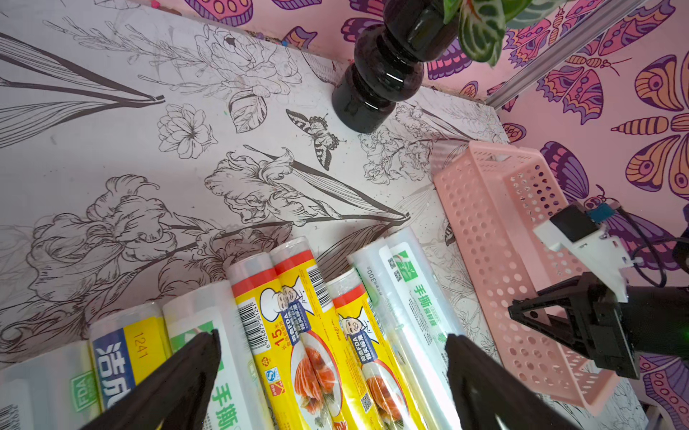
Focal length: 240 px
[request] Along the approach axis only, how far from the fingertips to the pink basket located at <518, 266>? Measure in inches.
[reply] 7.4 inches
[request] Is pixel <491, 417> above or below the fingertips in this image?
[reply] Below
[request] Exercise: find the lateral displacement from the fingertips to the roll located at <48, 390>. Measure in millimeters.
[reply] Left by 154 millimeters
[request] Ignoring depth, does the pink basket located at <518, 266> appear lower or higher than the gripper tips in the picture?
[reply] Higher
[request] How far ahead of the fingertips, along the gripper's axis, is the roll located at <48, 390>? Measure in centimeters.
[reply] 1.3 centimeters
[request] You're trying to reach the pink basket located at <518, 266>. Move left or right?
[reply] Right
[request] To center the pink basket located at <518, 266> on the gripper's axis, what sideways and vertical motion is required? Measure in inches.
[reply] Right by 9.5 inches; down by 4.5 inches
